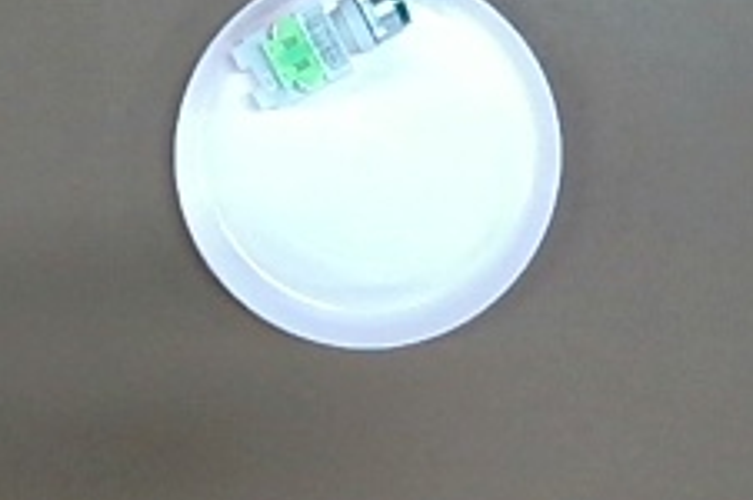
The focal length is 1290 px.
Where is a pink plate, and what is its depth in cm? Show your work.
Pixel: (371, 171)
Edge pixels: (174, 156), (561, 156)
Size in the image = 561 - 174 = 387 px
Physical size ~ 18.6 cm
Distance = focal length * physical size / size in the image = 1290 * 18.6 / 387 = 62.0 cm
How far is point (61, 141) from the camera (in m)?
0.635
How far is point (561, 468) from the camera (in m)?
0.652
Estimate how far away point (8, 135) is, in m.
0.635
